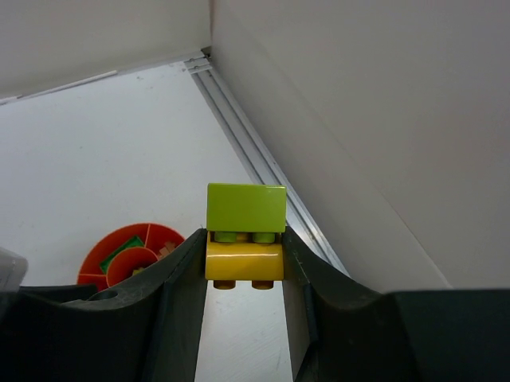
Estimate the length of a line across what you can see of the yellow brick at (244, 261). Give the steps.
True span ≈ 1.5 cm
Edge pixels: (244, 280), (245, 242)
Span in the image = √((245 - 244)² + (280 - 242)²) = 38 px
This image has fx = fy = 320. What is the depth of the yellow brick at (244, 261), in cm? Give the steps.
Distance = focal length · true span / span in the image = 320 · 1.5 / 38 = 12.6 cm
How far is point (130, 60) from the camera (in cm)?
71.7
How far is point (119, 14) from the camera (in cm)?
62.7
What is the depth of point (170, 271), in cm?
9.2
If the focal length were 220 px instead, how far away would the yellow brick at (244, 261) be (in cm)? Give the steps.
Distance = focal length · true span / span in the image = 220 · 1.5 / 38 = 8.7 cm
